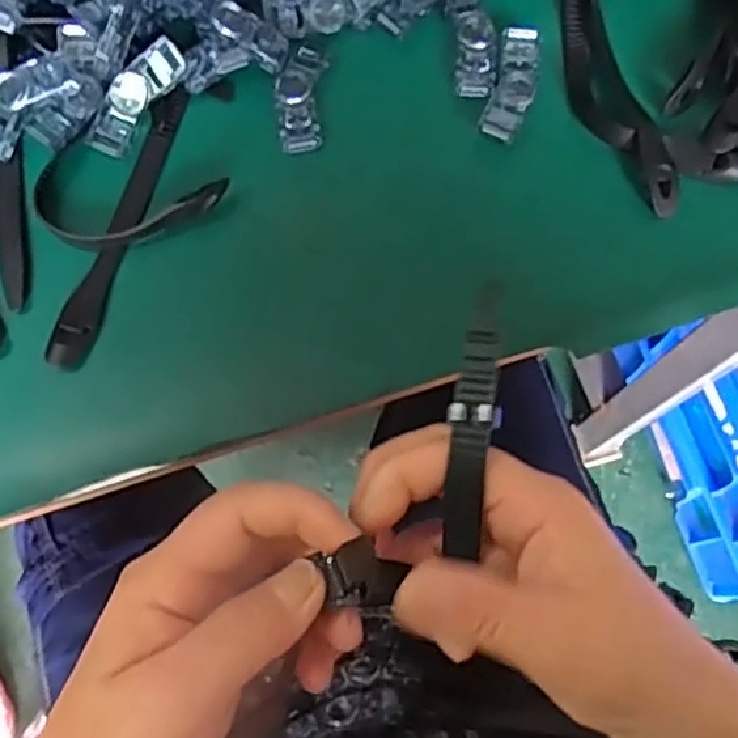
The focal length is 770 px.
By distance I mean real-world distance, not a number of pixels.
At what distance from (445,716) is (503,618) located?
8.21 inches

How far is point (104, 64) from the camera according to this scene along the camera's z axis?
35.9cm

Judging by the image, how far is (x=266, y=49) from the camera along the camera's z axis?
0.37 m

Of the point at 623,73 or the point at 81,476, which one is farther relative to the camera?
the point at 623,73

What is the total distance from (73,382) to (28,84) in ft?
0.46

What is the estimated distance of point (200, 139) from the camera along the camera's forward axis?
1.219 ft

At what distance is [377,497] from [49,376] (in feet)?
0.56

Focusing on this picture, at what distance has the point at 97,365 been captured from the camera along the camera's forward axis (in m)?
0.34

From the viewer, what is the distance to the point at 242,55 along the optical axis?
14.50 inches

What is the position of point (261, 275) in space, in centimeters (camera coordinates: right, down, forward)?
(-5.0, -4.3, 35.9)

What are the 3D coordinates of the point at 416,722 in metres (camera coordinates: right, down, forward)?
(0.024, 0.181, 0.395)

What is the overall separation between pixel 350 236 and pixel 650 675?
22.1 centimetres

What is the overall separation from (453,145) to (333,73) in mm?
69

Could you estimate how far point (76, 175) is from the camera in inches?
14.39

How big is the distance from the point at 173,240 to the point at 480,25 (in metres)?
0.18

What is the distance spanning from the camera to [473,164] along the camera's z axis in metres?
0.37

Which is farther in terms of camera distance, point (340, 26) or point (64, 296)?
point (340, 26)

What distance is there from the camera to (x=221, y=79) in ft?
1.24

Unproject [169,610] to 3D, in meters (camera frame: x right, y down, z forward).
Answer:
(-0.058, 0.070, 0.223)

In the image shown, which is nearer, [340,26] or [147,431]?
[147,431]

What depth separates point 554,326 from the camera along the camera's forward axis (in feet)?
1.12
